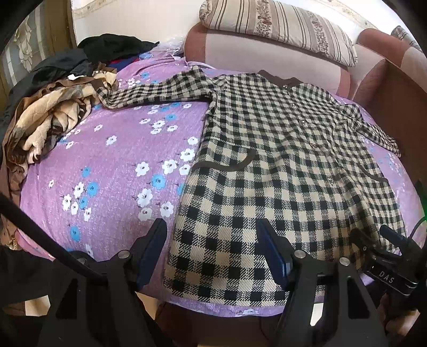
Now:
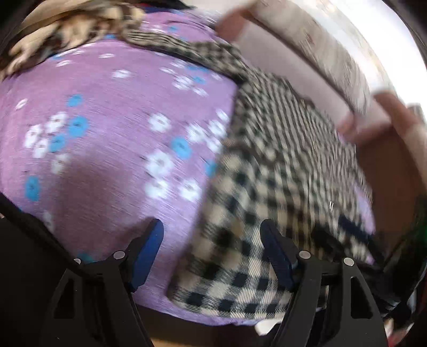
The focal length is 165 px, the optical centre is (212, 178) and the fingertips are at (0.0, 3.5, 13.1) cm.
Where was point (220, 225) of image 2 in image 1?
[184, 230]
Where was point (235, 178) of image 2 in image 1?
[194, 192]
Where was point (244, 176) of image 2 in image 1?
[203, 188]
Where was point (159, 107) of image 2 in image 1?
[141, 156]
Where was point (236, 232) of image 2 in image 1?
[198, 232]
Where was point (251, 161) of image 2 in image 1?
[209, 173]
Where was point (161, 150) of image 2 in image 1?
[145, 188]
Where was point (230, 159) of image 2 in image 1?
[192, 178]
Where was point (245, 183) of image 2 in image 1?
[205, 193]
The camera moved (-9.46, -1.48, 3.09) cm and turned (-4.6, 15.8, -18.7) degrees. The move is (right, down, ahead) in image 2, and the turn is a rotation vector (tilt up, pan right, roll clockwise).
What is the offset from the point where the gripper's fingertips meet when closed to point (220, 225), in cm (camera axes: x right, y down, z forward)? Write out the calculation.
Same point in image 1: (184, 230)
Lens distortion: small
Without the rotation = (184, 230) rotated by (4.6, -15.8, 18.7) degrees = (120, 200)
Parallax in x = 120 - 220 = -100 px
Pixels from centre = 120 - 212 = -92 px
Depth = (focal length * move right - pixels from centre * move ahead) / parallax = (165 * (-9.46) - (-92) * 3.09) / (-100) = (-1560.9 - (-284.28)) / (-100) = -1276.62 / (-100) = 12.8 cm
Right of the camera: about 0.7 cm
Down from the camera: about 3.8 cm
Offset = (right, down, depth) - fingertips = (0.7, 3.8, 12.8) - (0.0, 3.5, 13.1) = (0.7, 0.3, -0.3) cm
Between the fingers? yes
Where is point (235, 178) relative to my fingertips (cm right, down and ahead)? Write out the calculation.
Same point in image 1: (194, 192)
Lens distortion: small
Without the rotation = (194, 192) rotated by (4.6, -15.8, 18.7) degrees = (144, 165)
Parallax in x = 144 - 235 = -91 px
Pixels from centre = 144 - 212 = -68 px
Depth = (focal length * move right - pixels from centre * move ahead) / parallax = (165 * (-9.46) - (-68) * 3.09) / (-91) = (-1560.9 - (-210.12)) / (-91) = -1350.78 / (-91) = 14.8 cm
Right of the camera = (x - centre x) * depth / focal length = (235 - 212) * 14.8 / 165 = 2.1 cm
Down from the camera = (y - centre y) * depth / focal length = (178 - 178) * 14.8 / 165 = 0.0 cm
Offset = (right, down, depth) - fingertips = (2.1, 0.0, 14.8) - (0.0, 3.5, 13.1) = (2.1, -3.5, 1.7) cm
Between the fingers? no
